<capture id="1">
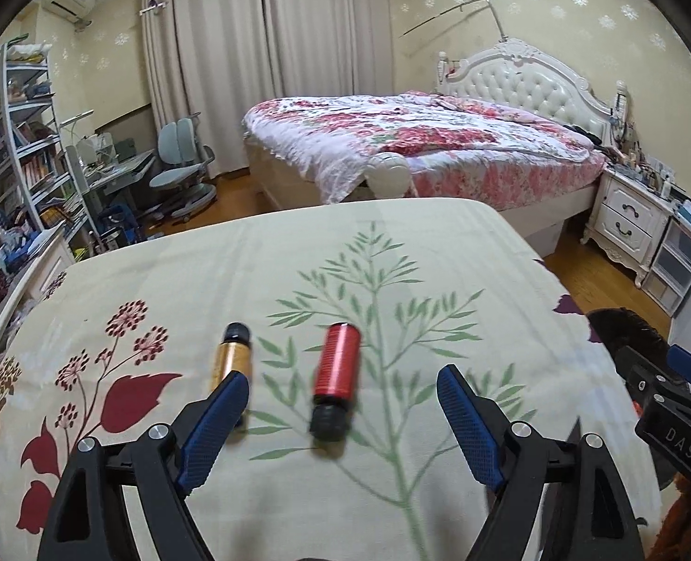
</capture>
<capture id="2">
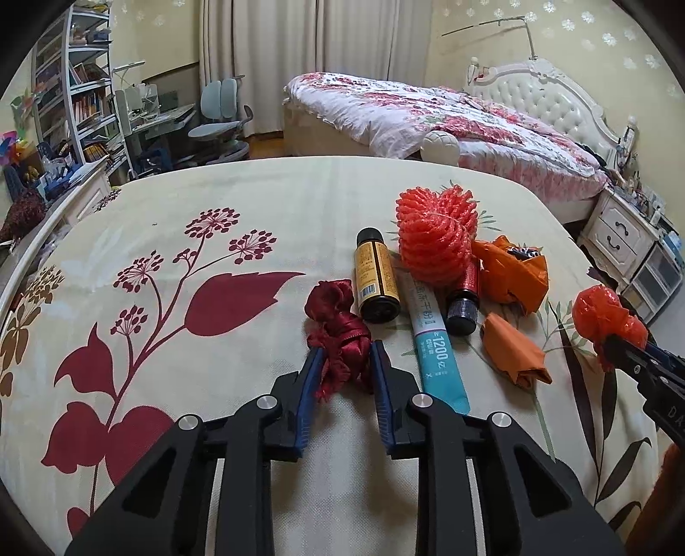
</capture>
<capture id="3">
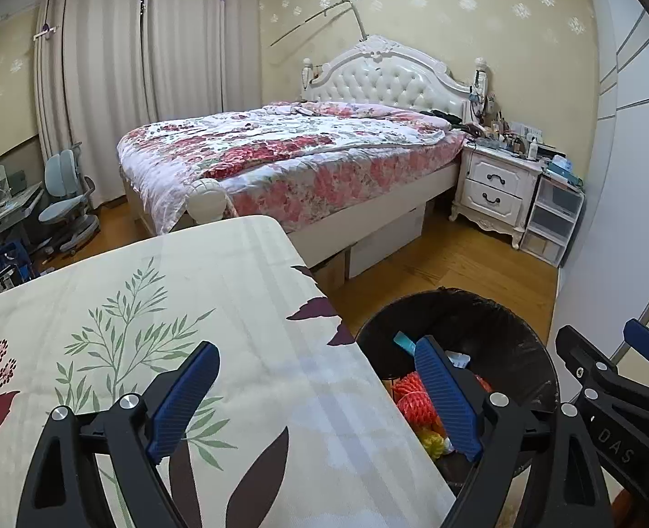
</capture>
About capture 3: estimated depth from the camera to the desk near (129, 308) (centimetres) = 24
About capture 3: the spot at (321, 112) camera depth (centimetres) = 174
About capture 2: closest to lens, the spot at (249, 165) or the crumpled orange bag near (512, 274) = crumpled orange bag near (512, 274)
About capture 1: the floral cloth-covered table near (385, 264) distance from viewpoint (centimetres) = 26
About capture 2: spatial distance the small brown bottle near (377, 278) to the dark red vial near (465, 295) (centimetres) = 6
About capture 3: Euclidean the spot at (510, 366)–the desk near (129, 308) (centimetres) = 48
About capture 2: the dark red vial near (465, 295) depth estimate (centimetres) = 15
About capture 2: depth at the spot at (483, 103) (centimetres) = 139
